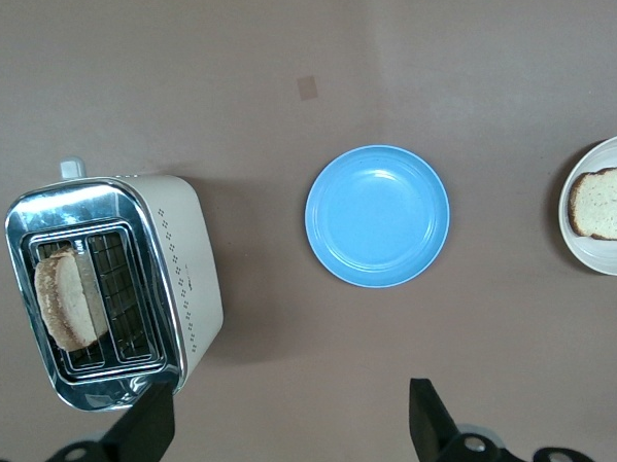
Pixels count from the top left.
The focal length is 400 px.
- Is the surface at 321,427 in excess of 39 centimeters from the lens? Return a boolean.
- True
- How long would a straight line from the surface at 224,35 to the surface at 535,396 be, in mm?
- 707 millimeters.
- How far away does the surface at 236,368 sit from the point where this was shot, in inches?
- 24.4 inches.
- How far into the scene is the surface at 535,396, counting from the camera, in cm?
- 60.7 centimeters.
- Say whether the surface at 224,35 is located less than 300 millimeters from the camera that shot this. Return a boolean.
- False
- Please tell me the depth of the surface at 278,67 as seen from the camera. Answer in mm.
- 548 millimeters.
